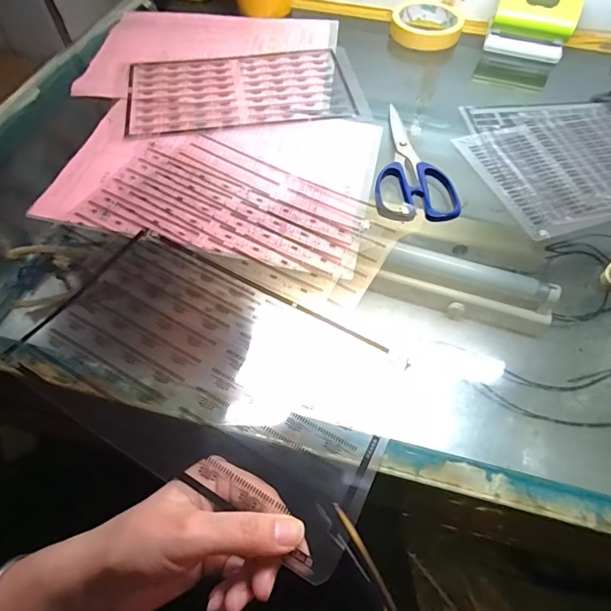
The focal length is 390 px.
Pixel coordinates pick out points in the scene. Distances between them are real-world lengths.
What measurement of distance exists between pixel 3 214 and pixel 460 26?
2.101 ft

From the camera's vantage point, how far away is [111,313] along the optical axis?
0.988 feet

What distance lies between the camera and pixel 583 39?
0.558 m

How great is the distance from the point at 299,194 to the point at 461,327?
0.283m

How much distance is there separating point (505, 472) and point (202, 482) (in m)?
0.196

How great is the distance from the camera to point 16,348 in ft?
0.943

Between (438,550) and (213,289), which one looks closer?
(213,289)

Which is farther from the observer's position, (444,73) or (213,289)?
(444,73)

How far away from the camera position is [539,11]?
500mm

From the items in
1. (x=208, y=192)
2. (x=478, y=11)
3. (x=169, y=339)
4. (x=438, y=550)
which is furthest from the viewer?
(x=438, y=550)

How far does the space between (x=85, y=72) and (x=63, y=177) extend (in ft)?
0.604

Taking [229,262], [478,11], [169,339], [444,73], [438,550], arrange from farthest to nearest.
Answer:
1. [438,550]
2. [444,73]
3. [478,11]
4. [229,262]
5. [169,339]

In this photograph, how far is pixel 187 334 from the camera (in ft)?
0.975

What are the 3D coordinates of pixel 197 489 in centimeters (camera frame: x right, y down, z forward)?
(-6.3, 10.7, 22.9)

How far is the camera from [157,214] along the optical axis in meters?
0.364

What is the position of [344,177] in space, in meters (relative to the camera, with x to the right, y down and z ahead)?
(0.039, -0.128, 0.393)

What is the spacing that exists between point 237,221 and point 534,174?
1.001ft

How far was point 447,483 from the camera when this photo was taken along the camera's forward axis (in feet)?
0.839

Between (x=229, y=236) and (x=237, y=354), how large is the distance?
4.69 inches

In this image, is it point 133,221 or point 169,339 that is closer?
point 169,339

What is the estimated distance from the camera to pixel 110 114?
436 millimetres

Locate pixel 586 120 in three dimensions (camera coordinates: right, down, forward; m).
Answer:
(0.327, -0.215, 0.456)

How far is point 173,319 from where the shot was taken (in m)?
0.303
